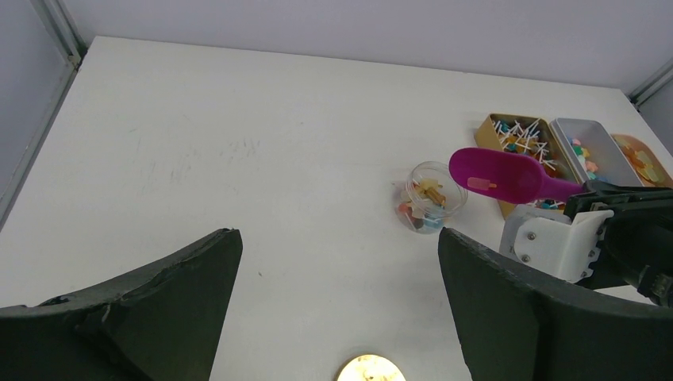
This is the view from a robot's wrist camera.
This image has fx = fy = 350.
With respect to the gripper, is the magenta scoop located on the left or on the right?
Right
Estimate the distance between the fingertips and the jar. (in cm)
32.6 cm
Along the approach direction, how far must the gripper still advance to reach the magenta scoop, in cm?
20.0 cm
